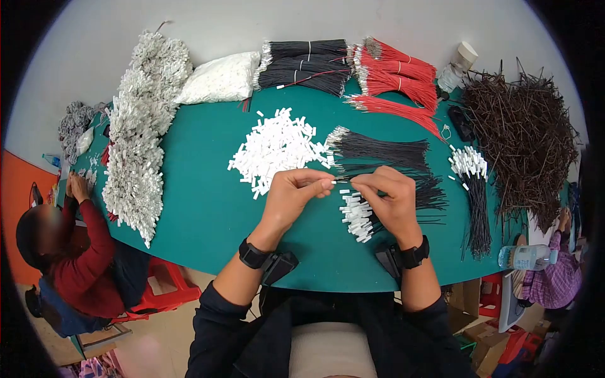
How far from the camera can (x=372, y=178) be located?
25.8 cm

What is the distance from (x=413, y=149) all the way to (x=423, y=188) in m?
0.09

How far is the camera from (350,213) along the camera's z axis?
1.130 feet

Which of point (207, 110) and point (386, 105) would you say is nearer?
point (386, 105)

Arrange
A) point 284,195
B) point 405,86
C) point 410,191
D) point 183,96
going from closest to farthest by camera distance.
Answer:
point 410,191, point 284,195, point 405,86, point 183,96

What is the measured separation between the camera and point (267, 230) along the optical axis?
11.03 inches

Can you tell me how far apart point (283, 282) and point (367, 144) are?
0.32 meters

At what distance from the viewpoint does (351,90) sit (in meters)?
0.42

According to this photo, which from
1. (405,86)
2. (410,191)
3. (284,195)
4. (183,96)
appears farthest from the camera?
(183,96)

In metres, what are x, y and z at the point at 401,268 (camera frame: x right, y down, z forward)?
(0.185, 0.136, 0.295)

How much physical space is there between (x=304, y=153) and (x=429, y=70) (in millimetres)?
440

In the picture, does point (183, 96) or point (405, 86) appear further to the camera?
point (183, 96)

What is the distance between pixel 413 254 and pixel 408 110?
1.115 ft

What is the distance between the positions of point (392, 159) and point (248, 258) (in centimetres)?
33.6

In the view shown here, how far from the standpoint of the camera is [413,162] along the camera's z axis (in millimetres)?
367

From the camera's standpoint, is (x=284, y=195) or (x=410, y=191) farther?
(x=284, y=195)

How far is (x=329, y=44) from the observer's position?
40.1cm

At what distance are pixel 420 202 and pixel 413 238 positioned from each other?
13.7 centimetres

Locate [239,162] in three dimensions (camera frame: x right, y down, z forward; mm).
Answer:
(-123, -63, 391)

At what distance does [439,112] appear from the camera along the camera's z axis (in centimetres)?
39.4

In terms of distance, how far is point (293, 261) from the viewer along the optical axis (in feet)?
0.95

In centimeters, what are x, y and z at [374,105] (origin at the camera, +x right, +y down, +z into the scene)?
(18.0, -20.4, 39.8)

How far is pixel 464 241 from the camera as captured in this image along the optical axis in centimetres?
31.8
